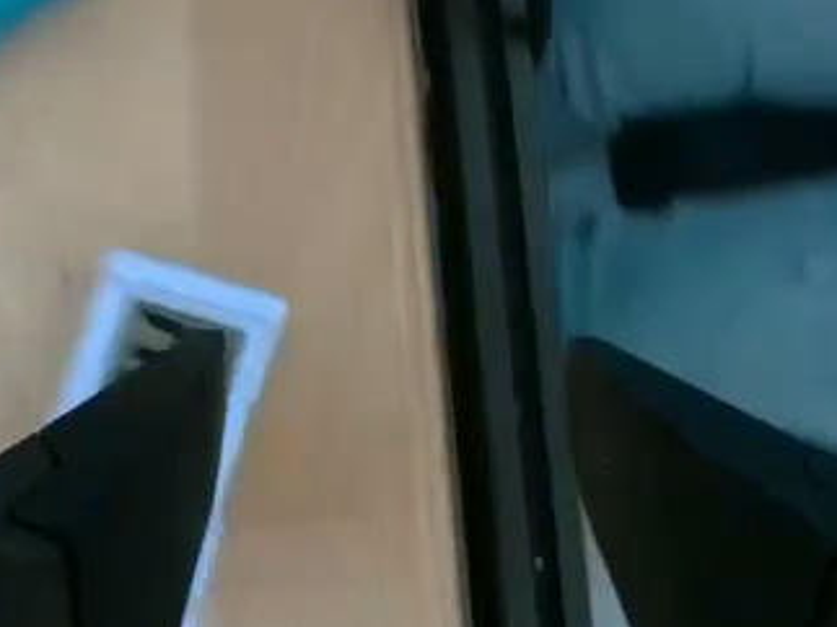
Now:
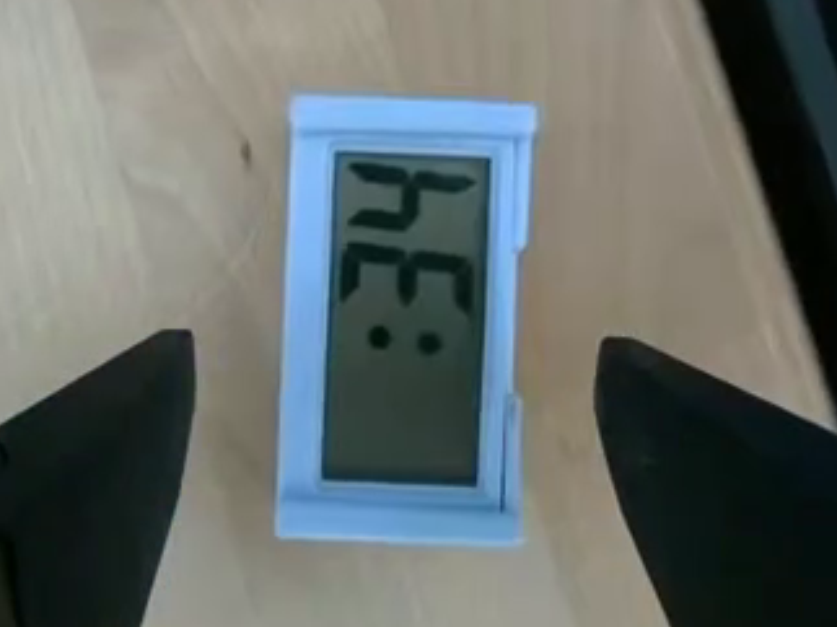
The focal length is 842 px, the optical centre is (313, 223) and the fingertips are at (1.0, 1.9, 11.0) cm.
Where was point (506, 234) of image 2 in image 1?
[242, 389]
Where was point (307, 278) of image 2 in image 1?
[83, 385]
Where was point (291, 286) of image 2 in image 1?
[69, 387]
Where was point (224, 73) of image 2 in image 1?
[66, 214]
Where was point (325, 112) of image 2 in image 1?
[135, 267]
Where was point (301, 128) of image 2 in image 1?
[115, 273]
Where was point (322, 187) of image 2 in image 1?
[114, 320]
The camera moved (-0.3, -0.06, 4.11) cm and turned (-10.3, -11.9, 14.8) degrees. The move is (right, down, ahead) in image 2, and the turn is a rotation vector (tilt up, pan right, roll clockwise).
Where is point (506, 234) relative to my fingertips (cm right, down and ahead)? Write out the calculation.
Match in image 1: (242, 389)
Lens distortion: small
With the camera's turn undone = (242, 389) rotated by (10.3, 11.9, -14.8) degrees = (441, 227)
Parallax in x = 441 - 506 = -65 px
Pixels from centre = 441 - 313 = 128 px
Depth = (focal length · move right - pixels from centre · move ahead) / parallax = (842 · (-0.3) - 128 · 4.11) / (-65) = (-252.6 - 526.08) / (-65) = -778.68 / (-65) = 12.0 cm
Right of the camera = (x - centre x) · depth / focal length = (506 - 313) · 12.0 / 842 = 2.8 cm
Down from the camera = (y - centre y) · depth / focal length = (234 - 223) · 12.0 / 842 = 0.2 cm
Offset = (right, down, depth) - fingertips = (2.8, 0.2, 12.0) - (1.0, 1.9, 11.0) = (1.8, -1.7, 1.0) cm
If I closed now, would that point be between the fingertips? no
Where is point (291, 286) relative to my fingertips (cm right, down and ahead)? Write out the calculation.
Match in image 1: (69, 387)
Lens distortion: small, but there's too little parallax to triangulate reliably
Depth by eye ≈ 11.9 cm
Right of the camera = (x - centre x) · depth / focal length = (291 - 313) · 11.9 / 842 = -0.3 cm
Down from the camera = (y - centre y) · depth / focal length = (286 - 223) · 11.9 / 842 = 0.9 cm
Offset = (right, down, depth) - fingertips = (-0.3, 0.9, 11.9) - (1.0, 1.9, 11.0) = (-1.3, -1.0, 0.9) cm
If I closed now, would that point be between the fingertips? maybe
